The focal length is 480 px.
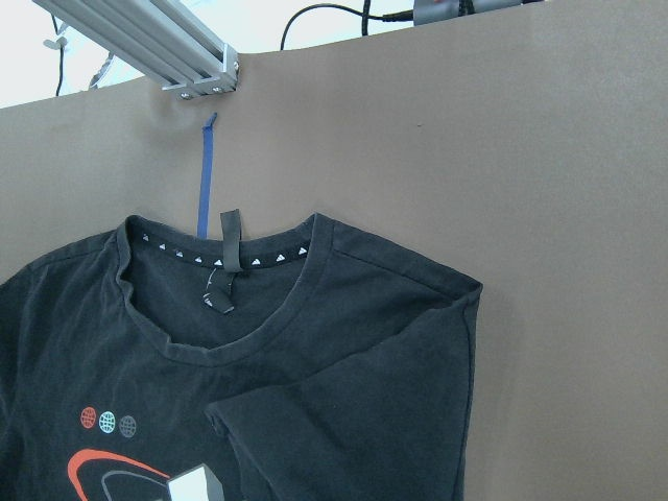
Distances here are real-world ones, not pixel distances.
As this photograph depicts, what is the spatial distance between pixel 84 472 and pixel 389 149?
0.37 meters

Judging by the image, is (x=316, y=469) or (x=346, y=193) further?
(x=346, y=193)

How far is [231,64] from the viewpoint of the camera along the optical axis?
0.40 meters

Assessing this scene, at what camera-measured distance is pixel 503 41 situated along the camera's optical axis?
1.116 feet

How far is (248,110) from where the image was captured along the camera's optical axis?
1.347ft

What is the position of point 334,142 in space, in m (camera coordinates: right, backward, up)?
(-0.001, -0.378, 0.083)

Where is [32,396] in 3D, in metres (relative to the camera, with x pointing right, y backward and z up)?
(-0.281, -0.446, -0.137)

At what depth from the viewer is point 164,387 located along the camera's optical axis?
15.56 inches

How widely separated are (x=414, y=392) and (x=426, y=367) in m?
0.02

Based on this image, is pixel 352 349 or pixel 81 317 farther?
pixel 81 317

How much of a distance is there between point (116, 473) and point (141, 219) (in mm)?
214

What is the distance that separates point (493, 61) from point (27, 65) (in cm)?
67.9

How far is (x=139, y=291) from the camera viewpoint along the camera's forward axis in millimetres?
421

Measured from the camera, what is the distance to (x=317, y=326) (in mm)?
355

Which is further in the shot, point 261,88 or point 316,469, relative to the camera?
point 261,88

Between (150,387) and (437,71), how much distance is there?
338 millimetres

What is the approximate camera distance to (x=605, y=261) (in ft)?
0.98

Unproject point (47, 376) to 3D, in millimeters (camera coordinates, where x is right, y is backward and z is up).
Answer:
(-266, -444, -118)

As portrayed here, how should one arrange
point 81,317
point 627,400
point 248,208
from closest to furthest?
point 627,400
point 248,208
point 81,317

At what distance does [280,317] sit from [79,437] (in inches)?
8.71

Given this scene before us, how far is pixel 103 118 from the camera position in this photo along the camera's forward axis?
1.555 feet

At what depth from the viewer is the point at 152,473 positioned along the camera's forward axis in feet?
1.28

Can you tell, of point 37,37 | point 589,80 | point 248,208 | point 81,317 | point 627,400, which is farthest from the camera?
point 37,37
